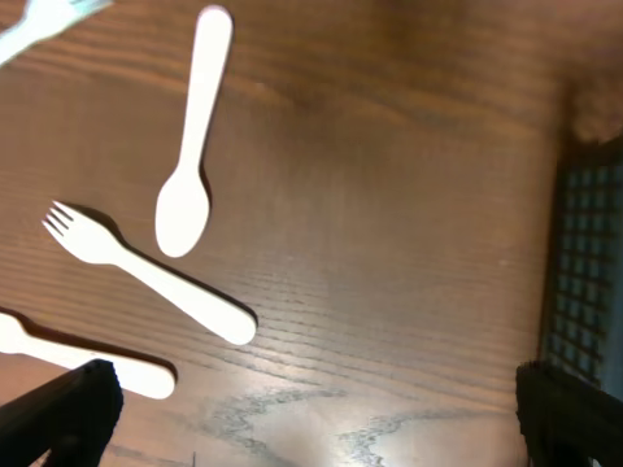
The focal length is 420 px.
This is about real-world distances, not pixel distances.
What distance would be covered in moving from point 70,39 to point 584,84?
33.7 centimetres

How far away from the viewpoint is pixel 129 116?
27.8 cm

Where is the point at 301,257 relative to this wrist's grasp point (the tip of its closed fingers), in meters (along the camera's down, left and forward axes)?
(-0.018, 0.005, 0.184)

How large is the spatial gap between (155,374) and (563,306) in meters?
0.262

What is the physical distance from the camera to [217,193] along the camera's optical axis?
0.914 feet

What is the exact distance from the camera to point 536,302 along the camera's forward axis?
0.901ft

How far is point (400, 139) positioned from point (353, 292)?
10.4 cm

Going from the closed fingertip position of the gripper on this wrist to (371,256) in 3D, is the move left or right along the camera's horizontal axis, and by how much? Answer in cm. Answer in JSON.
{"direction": "right", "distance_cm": 4.1}

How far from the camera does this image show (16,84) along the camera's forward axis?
0.280 m

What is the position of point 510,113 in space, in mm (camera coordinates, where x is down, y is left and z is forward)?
(-77, -128, 270)

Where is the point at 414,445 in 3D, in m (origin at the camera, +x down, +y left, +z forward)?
(0.143, -0.069, 0.282)

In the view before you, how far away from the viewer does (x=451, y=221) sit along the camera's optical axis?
27.4 cm

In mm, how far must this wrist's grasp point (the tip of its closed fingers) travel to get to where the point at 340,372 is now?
197

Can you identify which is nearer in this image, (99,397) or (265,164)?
(99,397)

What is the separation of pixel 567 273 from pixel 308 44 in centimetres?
21.4

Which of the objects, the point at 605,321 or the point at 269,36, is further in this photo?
the point at 269,36

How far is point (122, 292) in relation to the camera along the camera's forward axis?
28.4cm

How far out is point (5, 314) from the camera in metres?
0.285

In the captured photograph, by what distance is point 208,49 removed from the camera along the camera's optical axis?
0.274 meters

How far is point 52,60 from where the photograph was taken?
0.914 feet

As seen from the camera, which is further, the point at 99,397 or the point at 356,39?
the point at 356,39

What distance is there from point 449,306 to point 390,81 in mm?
152

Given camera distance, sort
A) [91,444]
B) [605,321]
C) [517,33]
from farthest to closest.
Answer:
[517,33] > [605,321] > [91,444]

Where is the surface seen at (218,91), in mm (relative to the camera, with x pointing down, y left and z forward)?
(-93, 61, 276)

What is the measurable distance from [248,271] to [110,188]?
10.8 centimetres

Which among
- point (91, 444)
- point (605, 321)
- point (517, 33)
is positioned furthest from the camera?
point (517, 33)

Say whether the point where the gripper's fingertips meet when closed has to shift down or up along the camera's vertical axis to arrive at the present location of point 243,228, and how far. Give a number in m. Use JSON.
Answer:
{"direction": "up", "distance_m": 0.037}
